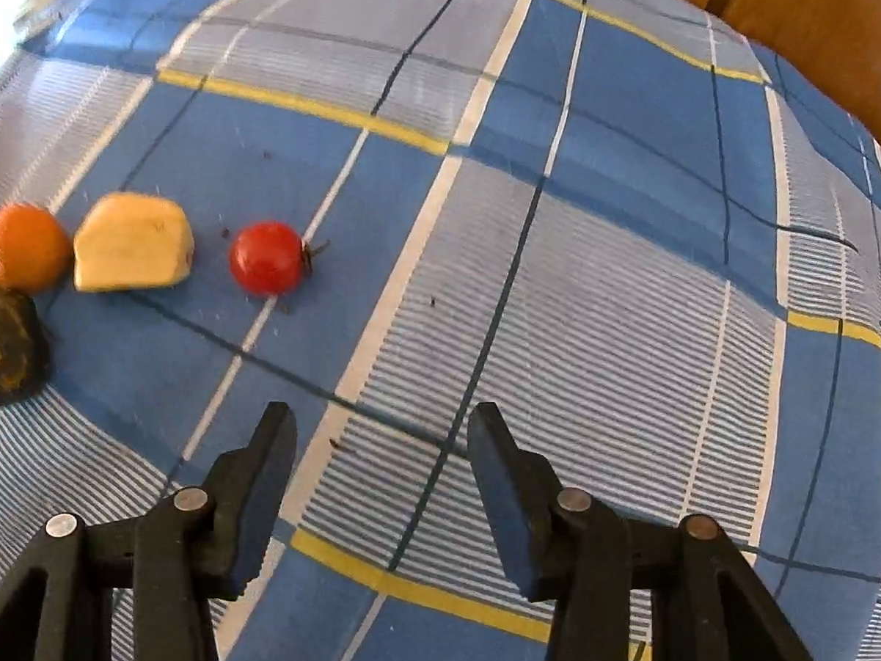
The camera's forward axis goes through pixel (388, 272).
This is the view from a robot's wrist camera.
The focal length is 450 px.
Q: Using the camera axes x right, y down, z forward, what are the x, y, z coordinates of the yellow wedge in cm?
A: -9.0, -1.8, 14.6
